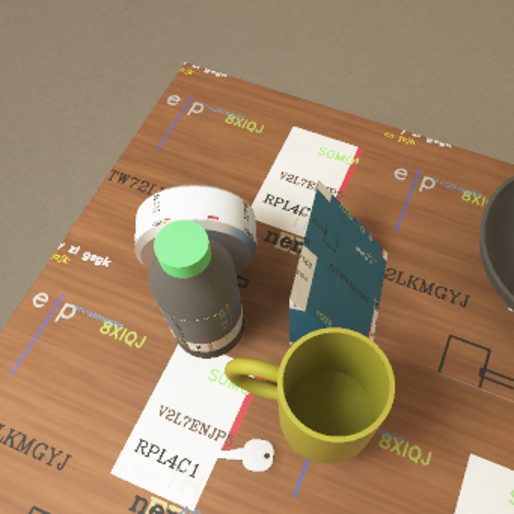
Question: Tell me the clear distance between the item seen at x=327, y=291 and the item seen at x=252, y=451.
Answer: 7cm

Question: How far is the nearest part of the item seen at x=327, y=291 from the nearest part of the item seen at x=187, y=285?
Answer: 4cm

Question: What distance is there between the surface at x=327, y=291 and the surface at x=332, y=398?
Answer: 8cm

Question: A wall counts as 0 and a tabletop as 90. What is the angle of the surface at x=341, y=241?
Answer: 37 deg

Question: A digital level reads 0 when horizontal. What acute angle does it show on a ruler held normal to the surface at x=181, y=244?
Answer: 90 deg

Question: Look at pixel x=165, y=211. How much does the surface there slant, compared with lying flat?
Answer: 21 deg

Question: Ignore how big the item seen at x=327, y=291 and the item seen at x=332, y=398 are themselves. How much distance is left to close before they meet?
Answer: 1cm

